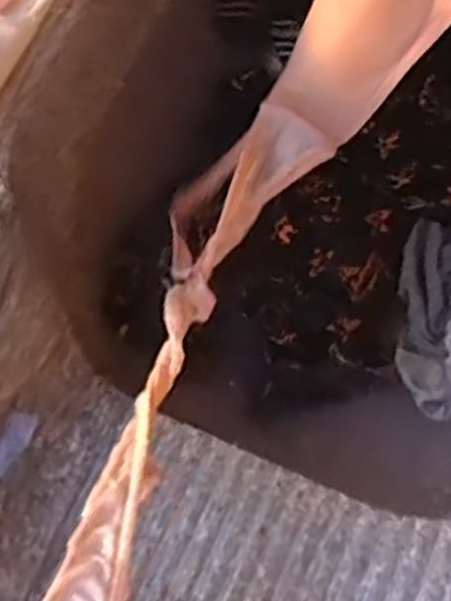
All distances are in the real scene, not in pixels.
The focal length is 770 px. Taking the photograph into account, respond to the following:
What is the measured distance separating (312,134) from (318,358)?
8.47 inches

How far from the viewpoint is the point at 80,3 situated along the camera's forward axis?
0.62 meters

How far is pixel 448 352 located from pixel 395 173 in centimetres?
17.5

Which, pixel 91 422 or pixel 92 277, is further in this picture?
pixel 92 277

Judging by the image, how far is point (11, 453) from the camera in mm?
664

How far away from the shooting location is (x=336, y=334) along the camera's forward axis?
0.70m

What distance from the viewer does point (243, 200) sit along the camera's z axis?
583 mm

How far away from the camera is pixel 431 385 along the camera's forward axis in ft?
2.25

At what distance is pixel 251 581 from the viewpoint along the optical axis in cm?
58.1

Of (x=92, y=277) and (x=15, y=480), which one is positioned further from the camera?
(x=92, y=277)

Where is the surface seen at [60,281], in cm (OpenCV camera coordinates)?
(-14.5, -1.9, 69.8)

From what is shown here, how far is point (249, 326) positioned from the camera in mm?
708

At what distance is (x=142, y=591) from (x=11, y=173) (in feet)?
1.07

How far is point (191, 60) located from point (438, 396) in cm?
45.1

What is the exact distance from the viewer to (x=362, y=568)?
0.56 metres

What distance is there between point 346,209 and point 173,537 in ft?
1.02

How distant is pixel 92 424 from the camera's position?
2.121 feet

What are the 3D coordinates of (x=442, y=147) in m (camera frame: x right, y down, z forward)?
(0.210, -0.148, 0.725)

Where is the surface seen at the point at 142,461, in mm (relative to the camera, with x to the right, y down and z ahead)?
(-48, 94, 481)

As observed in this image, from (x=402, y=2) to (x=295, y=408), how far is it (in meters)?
0.35
